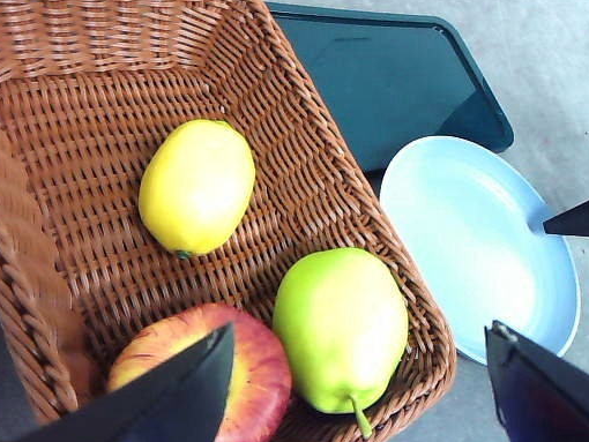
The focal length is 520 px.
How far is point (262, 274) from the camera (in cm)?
31.3
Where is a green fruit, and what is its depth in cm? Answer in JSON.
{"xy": [341, 327], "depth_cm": 24.4}
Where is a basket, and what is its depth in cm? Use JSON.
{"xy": [53, 95], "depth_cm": 30.1}
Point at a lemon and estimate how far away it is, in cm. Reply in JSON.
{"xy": [195, 185], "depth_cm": 26.0}
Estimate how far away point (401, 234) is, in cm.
39.8
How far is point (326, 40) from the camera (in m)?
0.451
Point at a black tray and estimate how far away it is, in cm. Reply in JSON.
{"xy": [378, 72], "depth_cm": 46.9}
